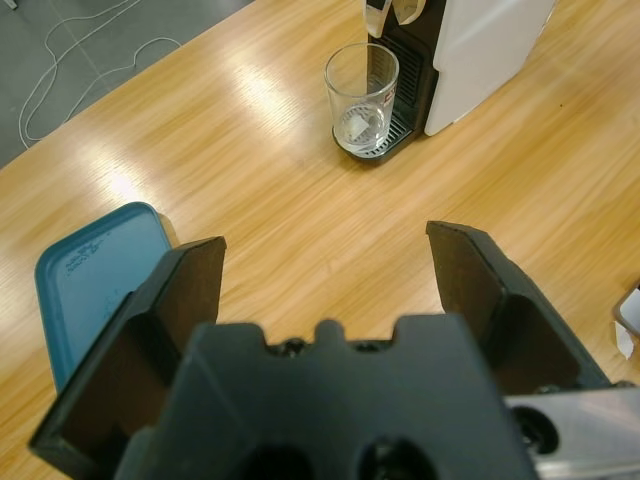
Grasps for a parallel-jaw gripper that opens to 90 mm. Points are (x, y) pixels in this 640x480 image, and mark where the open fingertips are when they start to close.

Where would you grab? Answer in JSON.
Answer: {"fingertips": [[31, 310], [62, 293]]}

